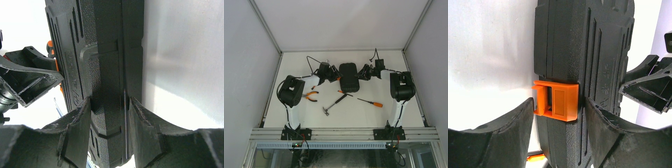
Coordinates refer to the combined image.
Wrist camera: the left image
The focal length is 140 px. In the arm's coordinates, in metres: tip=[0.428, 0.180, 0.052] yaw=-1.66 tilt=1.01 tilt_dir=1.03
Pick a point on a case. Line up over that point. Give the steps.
Case: pixel (105, 53)
Where the gripper would land: (141, 87)
Error right in the picture ≈ -0.001 m
Error up in the picture ≈ 0.053 m
Picture right, in the arm's axes = (cos(yaw), sin(yaw)) = (cos(-1.66), sin(-1.66)) = (-0.089, -0.996)
Picture up, in the arm's axes = (-sin(yaw), cos(yaw)) = (0.996, -0.089)
Move = error right × picture right + error up × picture up = -0.001 × (-0.089, -0.996) + 0.053 × (0.996, -0.089) = (0.053, -0.004) m
New position = tip + move = (0.428, 0.180) + (0.053, -0.004) = (0.481, 0.176) m
Distance to move = √(0.053² + (-0.004)²) = 0.053 m
Lined up before the move (within 0.02 m)? 0.053 ≥ 0.02, so no
